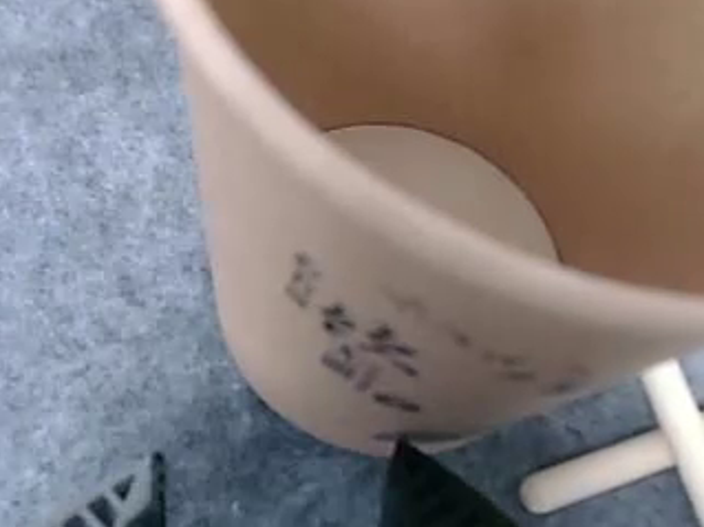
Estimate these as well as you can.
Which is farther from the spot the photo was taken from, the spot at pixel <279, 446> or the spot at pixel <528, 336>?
spot at pixel <279, 446>
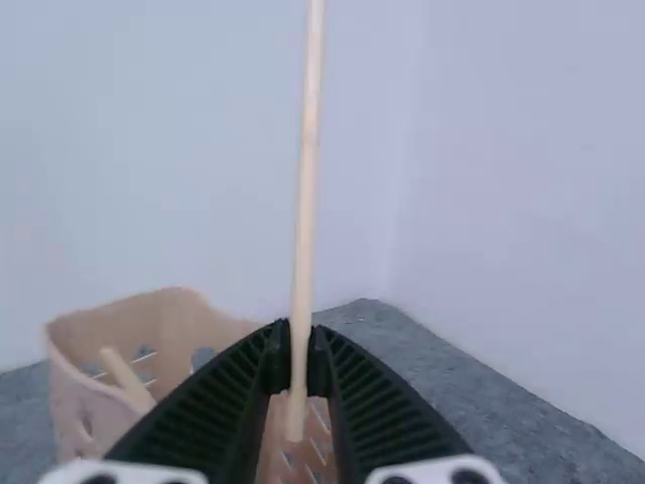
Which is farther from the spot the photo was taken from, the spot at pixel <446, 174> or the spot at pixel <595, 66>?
spot at pixel <446, 174>
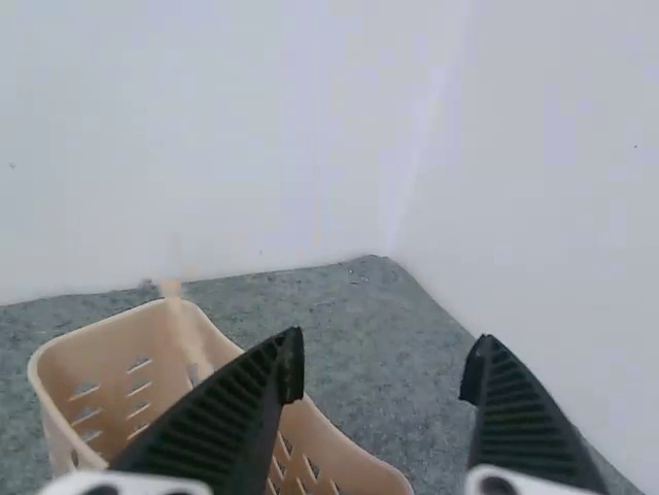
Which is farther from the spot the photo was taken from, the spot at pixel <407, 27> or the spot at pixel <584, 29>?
spot at pixel <407, 27>
